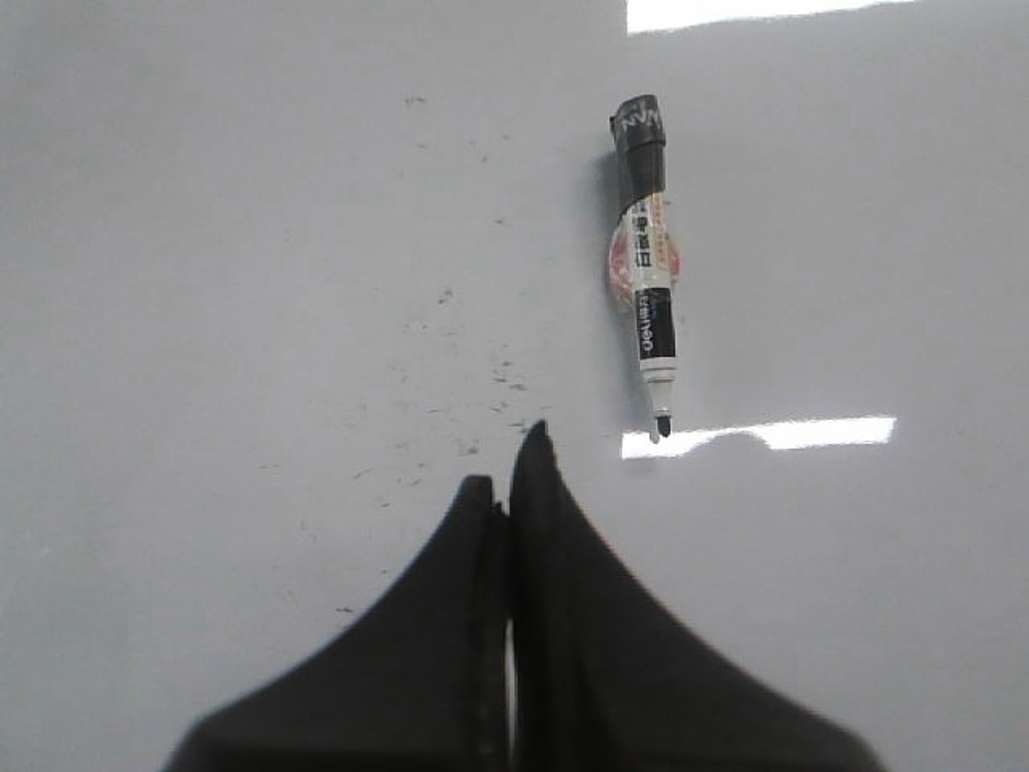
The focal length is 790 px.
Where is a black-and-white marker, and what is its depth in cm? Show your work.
Pixel: (643, 274)
Edges: (635, 99), (654, 417)
Apparent size = sqrt((654 - 635)^2 + (417 - 99)^2) = 319 px
Actual size: about 12.8 cm
Distance = focal length * actual size / apparent size = 790 * 12.8 / 319 = 31.7 cm
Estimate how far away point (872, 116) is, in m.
0.342
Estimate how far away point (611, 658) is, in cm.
7.2
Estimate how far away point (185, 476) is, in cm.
33.4
